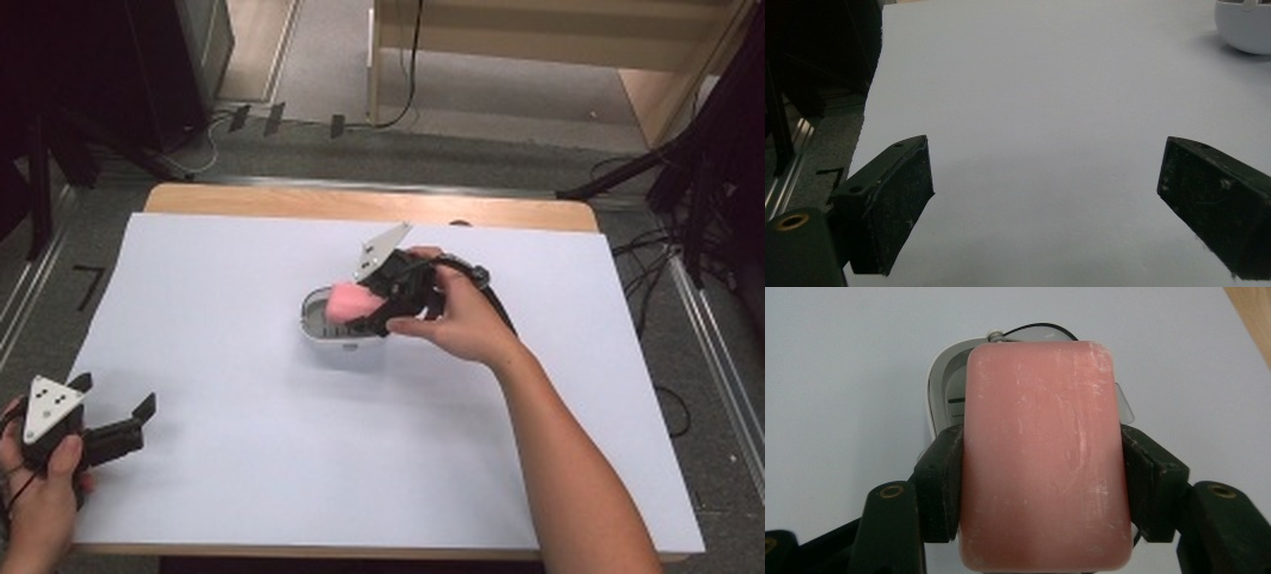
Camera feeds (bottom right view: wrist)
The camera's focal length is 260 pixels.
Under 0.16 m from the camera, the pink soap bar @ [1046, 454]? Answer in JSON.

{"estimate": true}

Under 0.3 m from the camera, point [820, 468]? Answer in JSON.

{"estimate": true}

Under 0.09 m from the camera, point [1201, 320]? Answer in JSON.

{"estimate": false}

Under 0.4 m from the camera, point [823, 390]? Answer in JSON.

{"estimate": true}

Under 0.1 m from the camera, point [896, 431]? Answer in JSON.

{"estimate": false}

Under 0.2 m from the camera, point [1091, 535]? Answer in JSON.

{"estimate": true}

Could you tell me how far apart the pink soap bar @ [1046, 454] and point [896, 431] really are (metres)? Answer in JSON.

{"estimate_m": 0.125}

